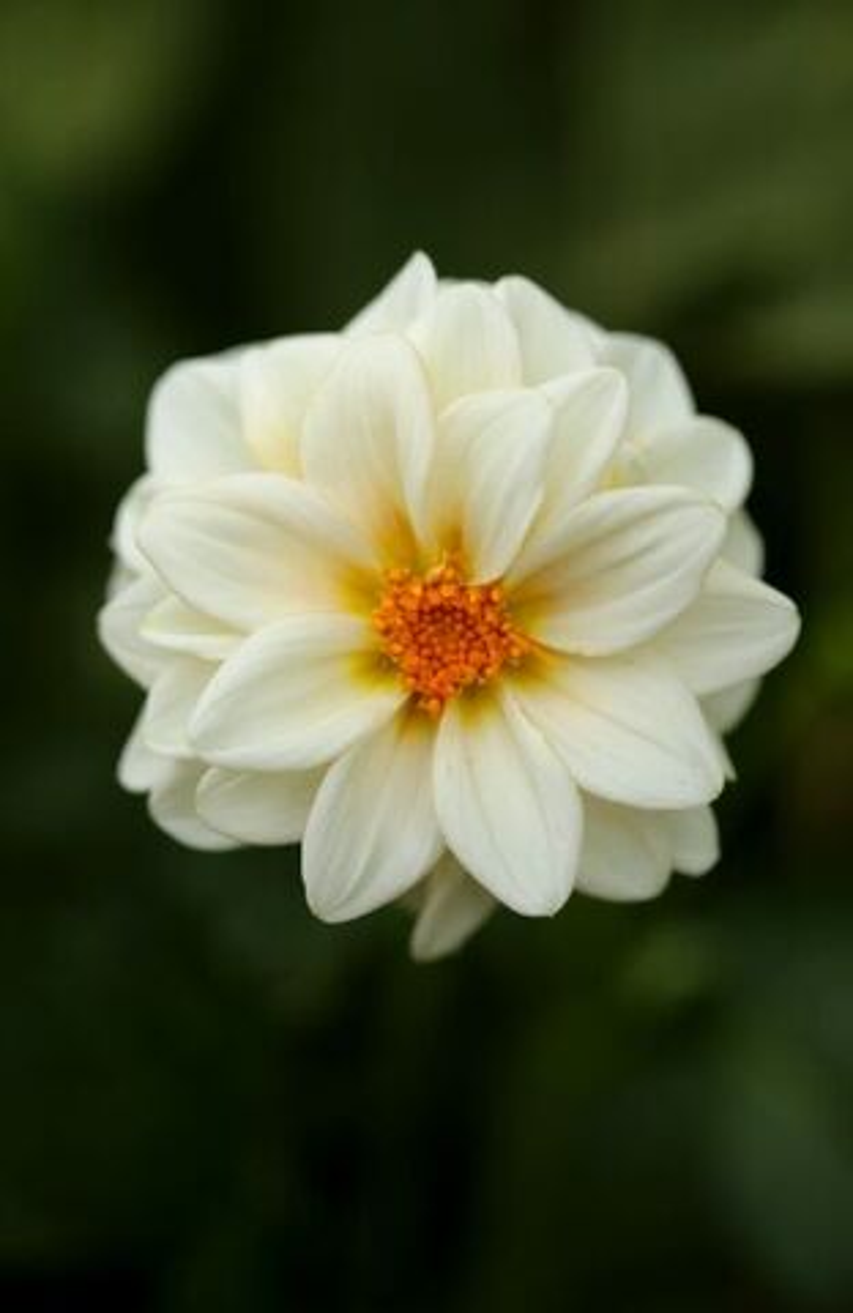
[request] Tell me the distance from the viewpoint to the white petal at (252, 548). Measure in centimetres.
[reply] Roughly 34.1 centimetres.
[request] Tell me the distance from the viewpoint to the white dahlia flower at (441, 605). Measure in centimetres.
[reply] Roughly 34.5 centimetres.
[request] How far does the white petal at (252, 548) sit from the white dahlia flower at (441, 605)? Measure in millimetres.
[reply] Best guess: 24 millimetres.
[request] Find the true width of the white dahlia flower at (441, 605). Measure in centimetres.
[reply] Somewhere near 7.9 centimetres.
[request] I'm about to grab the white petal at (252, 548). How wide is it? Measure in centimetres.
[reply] Approximately 1.8 centimetres.
